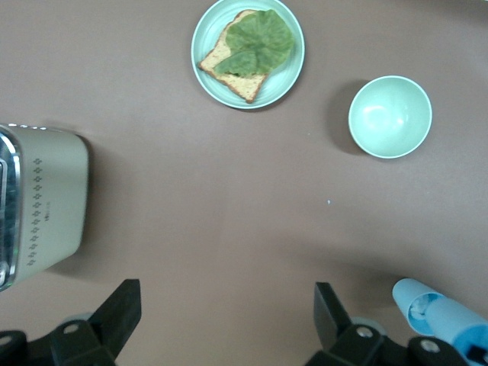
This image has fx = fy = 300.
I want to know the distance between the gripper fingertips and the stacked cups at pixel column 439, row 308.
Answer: 16.6 in
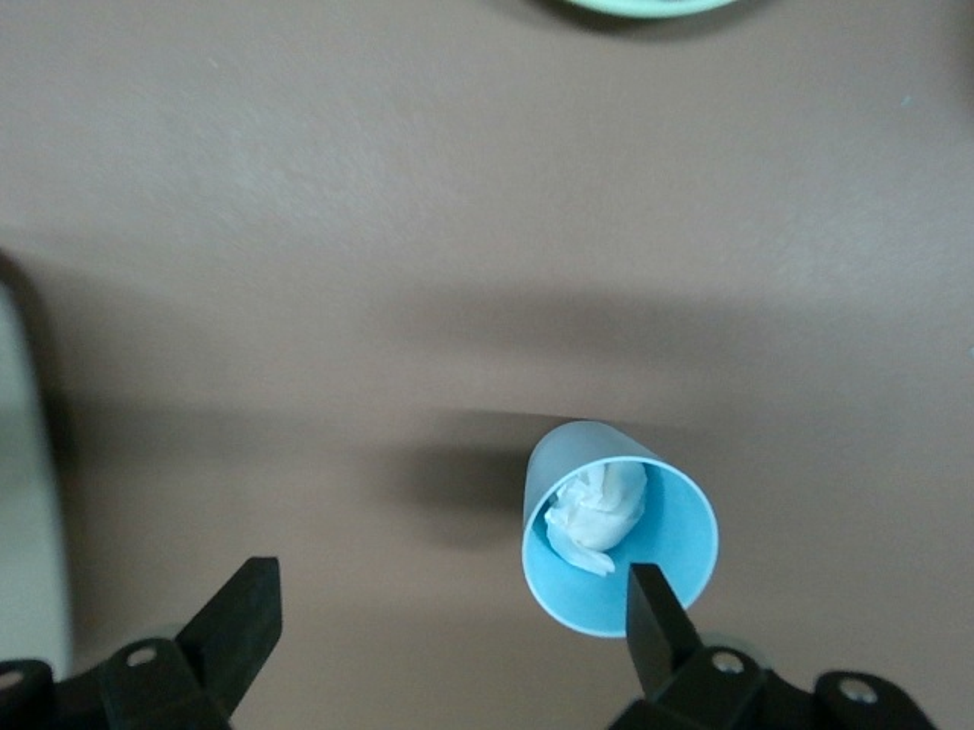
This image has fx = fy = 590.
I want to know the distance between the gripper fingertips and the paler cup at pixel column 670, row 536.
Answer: 5.2 in
